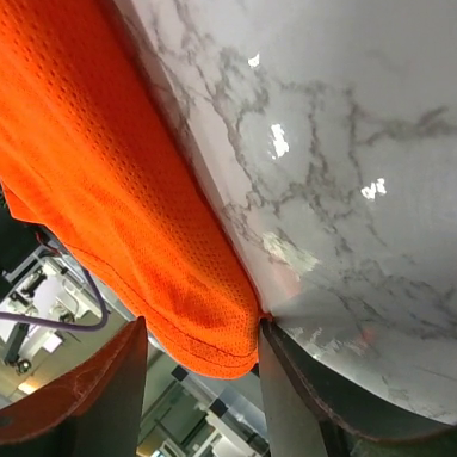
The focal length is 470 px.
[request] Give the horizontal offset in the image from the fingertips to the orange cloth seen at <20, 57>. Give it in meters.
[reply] Roughly 0.028 meters left for the orange cloth seen at <20, 57>.
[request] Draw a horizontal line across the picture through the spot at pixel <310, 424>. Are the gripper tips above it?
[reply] Yes.
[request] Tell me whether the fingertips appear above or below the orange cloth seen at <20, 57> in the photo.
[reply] The fingertips appear below the orange cloth seen at <20, 57> in the photo.
